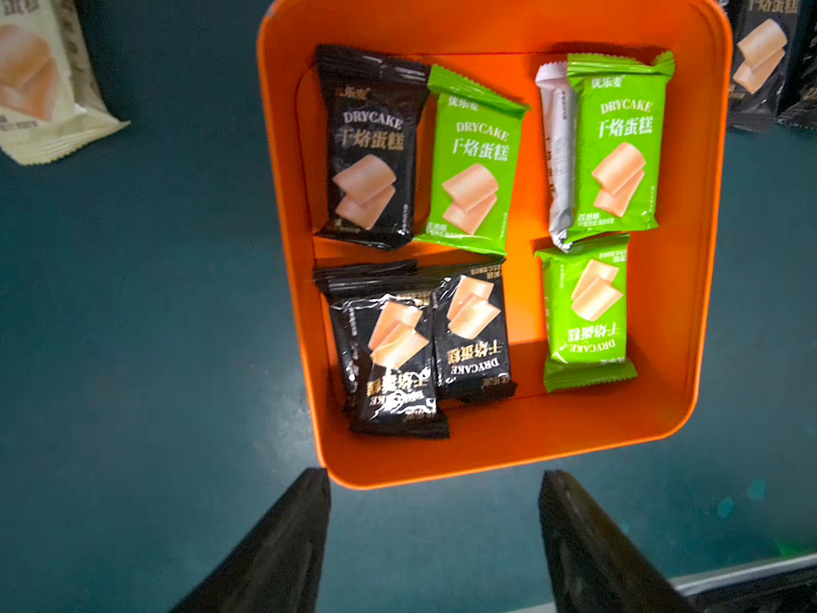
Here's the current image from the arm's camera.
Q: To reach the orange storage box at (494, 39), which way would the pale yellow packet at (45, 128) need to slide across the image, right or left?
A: right
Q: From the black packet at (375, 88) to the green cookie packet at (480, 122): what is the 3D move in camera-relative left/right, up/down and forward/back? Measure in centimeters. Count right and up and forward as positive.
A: (5.0, -1.2, 0.7)
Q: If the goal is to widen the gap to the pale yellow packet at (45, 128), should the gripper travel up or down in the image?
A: down
